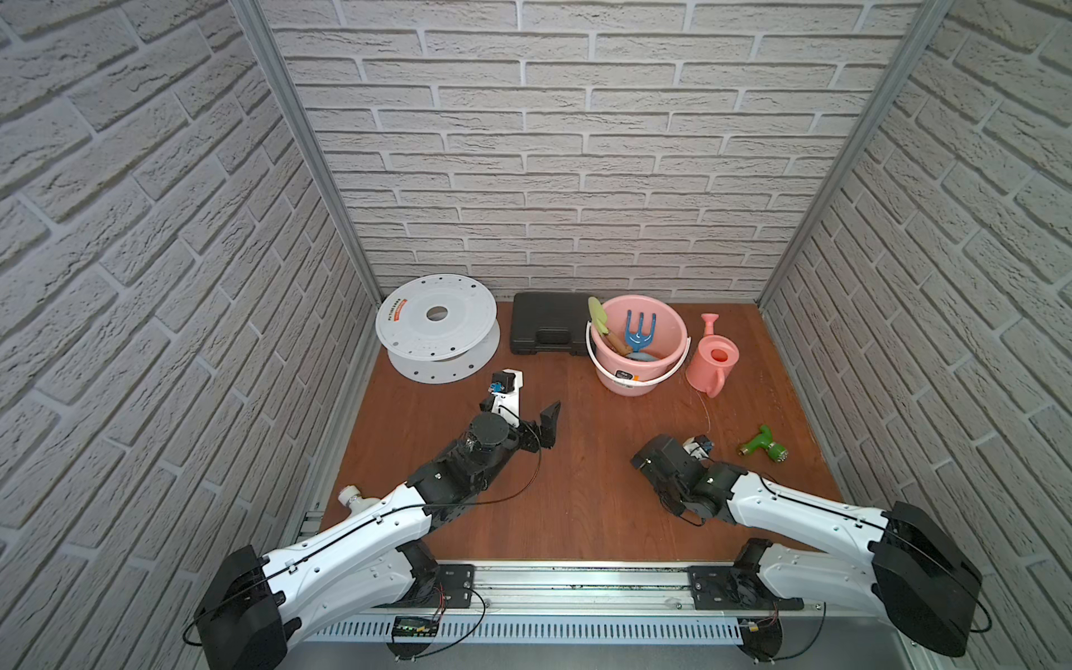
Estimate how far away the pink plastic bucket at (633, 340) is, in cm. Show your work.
True span ≈ 24.7 cm
Opposite edges: (597, 376), (669, 304)
Span in the image = √((669 − 597)² + (376 − 304)²) = 102 px
Focal length ≈ 400 px
Distance from the camera = focal length × true span / span in the image = 400 × 24.7 / 102 = 96.9 cm
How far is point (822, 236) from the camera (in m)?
1.01
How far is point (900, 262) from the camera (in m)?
0.78
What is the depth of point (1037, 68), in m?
0.55
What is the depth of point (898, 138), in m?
0.79
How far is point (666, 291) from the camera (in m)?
1.26
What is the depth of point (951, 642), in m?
0.41
